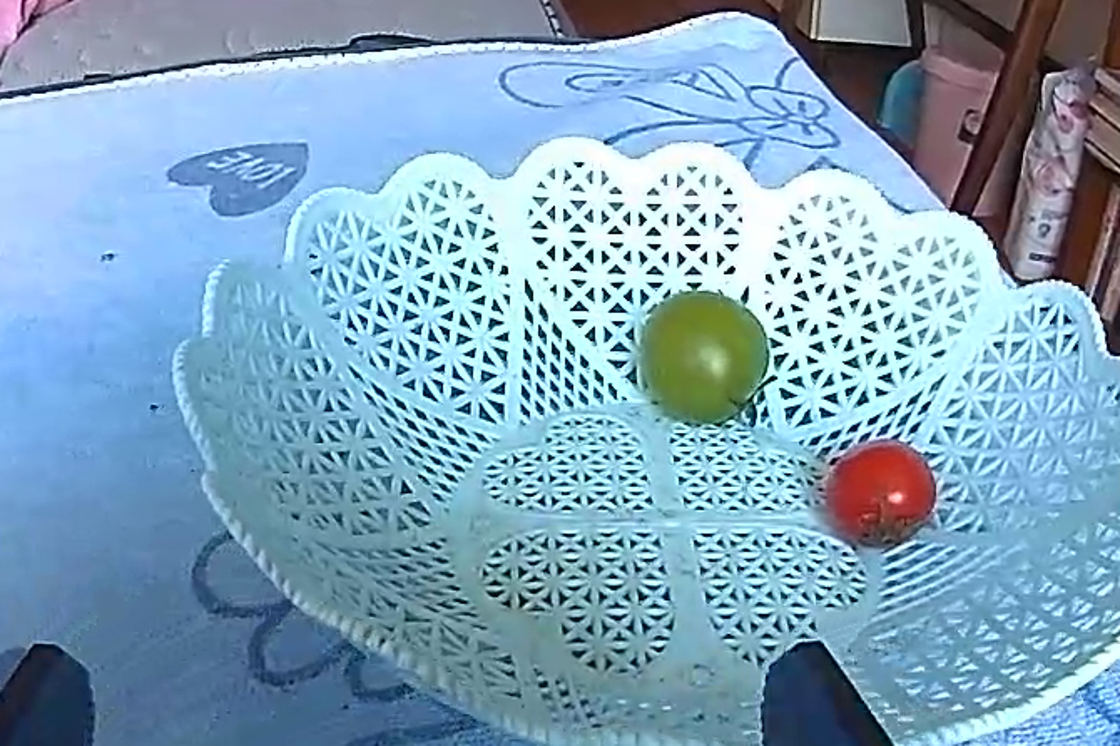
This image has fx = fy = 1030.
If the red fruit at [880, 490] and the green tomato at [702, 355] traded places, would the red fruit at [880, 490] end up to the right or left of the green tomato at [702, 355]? Left.
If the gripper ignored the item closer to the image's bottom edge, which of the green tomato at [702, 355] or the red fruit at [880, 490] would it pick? The green tomato.
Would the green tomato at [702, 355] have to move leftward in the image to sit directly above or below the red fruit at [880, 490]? No.
